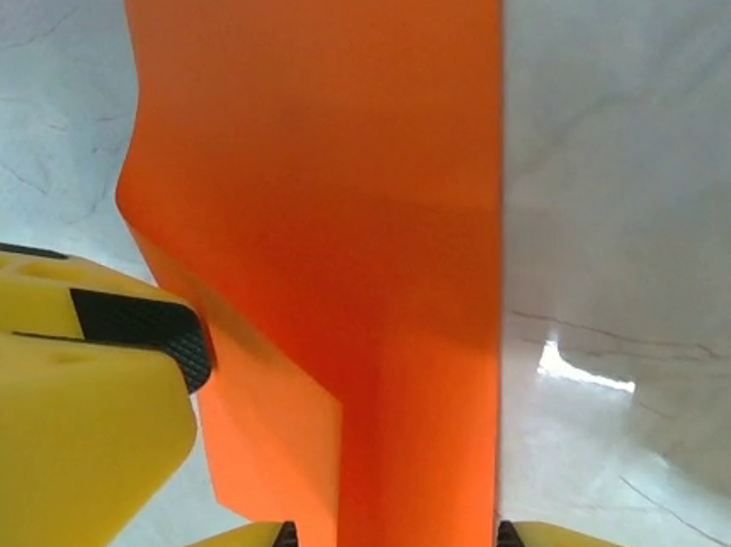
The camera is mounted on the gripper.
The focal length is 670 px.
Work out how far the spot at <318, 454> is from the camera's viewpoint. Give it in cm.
14.7 centimetres or so.
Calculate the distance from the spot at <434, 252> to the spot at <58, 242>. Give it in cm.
That's roughly 14.5 centimetres.
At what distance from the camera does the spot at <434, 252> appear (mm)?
Its depth is about 115 millimetres.
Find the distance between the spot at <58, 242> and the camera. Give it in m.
Around 0.212 metres.
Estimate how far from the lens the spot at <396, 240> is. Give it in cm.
It's 12.0 centimetres away.
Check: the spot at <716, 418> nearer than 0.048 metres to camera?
No.
